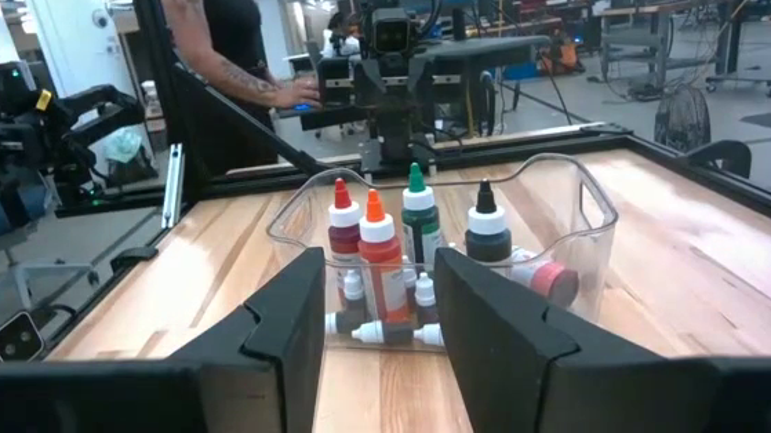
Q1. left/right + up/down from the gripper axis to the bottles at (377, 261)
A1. Shift 21 millimeters right and 124 millimeters down.

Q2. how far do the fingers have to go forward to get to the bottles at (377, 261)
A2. 216 millimeters from the fingertips.

